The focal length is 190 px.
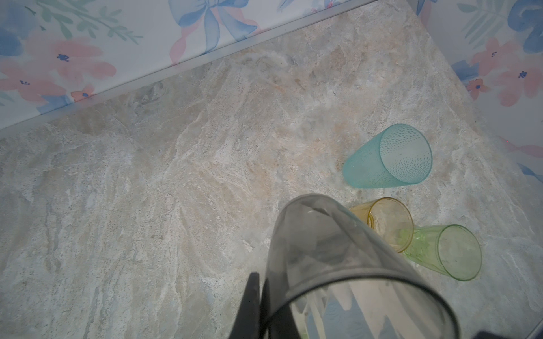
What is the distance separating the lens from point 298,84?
393mm

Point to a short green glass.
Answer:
(443,255)

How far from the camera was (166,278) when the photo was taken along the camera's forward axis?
0.29 meters

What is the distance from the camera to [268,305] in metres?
0.07

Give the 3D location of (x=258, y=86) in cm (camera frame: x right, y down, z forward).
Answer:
(-1.9, -16.0, 37.9)

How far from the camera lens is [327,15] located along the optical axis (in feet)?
1.47

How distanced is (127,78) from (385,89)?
523 mm

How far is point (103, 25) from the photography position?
0.27 metres

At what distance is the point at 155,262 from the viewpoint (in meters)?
0.30

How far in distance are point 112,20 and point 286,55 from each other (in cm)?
29.2

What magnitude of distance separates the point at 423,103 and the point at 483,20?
21.3cm

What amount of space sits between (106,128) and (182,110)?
0.415 ft

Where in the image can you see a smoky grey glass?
[337,257]

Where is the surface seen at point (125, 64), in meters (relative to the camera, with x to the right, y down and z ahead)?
(-0.251, -0.178, 0.335)

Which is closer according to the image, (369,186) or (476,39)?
(369,186)

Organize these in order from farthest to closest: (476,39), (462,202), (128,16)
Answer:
(476,39), (462,202), (128,16)

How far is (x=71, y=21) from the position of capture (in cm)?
25.3

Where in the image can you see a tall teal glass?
(388, 158)

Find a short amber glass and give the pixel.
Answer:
[384, 223]

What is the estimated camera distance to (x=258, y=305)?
7.1 cm

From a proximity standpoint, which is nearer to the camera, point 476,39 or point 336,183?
point 336,183
